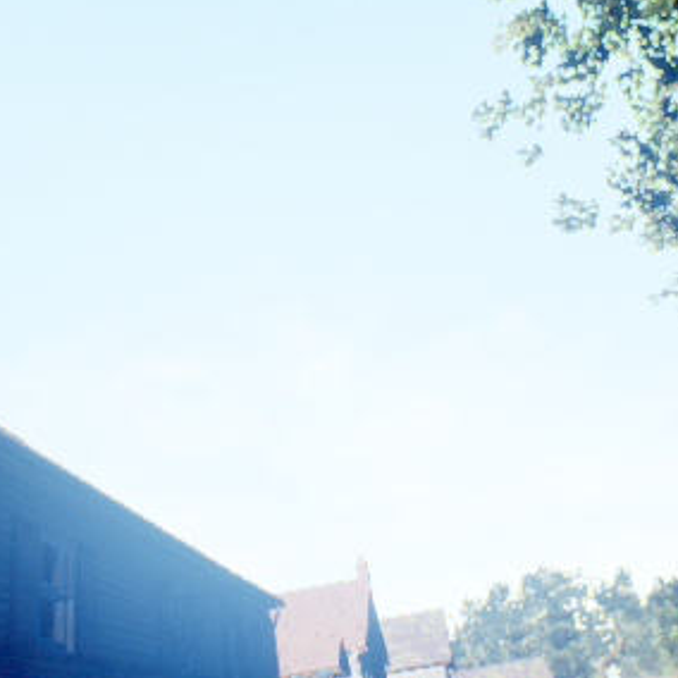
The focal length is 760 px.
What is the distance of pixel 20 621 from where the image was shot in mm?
9617

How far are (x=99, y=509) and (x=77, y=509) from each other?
44 centimetres

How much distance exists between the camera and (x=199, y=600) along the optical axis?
16.4 metres

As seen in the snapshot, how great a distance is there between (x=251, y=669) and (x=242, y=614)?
1.64 m

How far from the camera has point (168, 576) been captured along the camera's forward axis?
49.4 feet

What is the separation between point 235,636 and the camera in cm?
1852

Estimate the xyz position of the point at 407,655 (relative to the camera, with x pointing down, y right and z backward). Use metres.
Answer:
(23.51, 4.96, -55.51)

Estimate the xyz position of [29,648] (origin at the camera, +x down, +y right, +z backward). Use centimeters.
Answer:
(405, -404, -975)

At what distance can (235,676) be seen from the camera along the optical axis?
1782 cm

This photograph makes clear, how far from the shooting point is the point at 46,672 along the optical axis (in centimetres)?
914

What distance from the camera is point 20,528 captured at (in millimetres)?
10116

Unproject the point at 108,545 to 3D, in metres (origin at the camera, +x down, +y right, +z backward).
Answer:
(3.52, -3.90, -12.71)

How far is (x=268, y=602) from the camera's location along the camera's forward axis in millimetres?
21950

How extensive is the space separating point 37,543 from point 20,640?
1374 mm

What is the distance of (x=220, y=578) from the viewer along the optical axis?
18.2 metres

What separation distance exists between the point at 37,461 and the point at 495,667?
75257 mm
